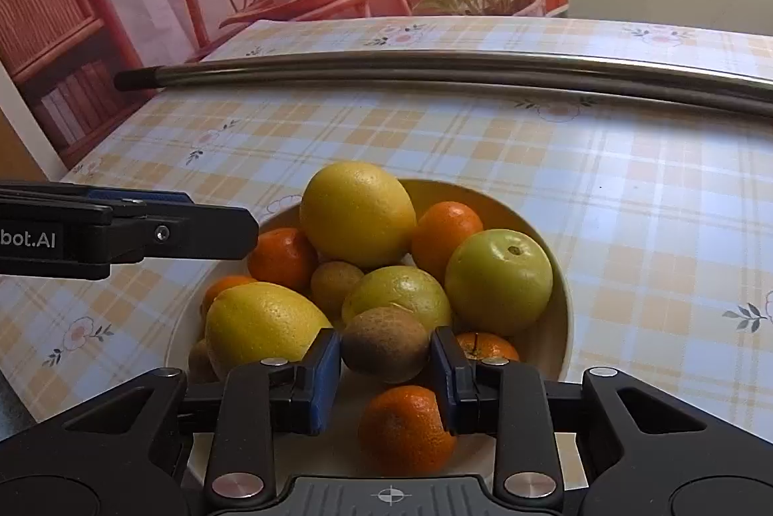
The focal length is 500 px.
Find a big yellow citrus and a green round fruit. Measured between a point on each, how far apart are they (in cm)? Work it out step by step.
Big yellow citrus: pixel (358, 214), depth ≈ 24.3 cm
Green round fruit: pixel (498, 281), depth ≈ 19.6 cm
Gap in the image plane ≈ 6.5 cm
Depth gap = 24.3 − 19.6 = 4.7 cm
Straight-line distance = √(gap in the image plane² + depth gap²) = √(6.5² + 4.7²) = 8.0 cm
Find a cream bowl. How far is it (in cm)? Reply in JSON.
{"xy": [563, 291], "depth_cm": 20.0}
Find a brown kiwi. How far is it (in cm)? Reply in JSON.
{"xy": [385, 341], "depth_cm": 13.3}
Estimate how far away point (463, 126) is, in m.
0.357
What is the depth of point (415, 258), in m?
0.248
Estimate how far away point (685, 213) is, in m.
0.243
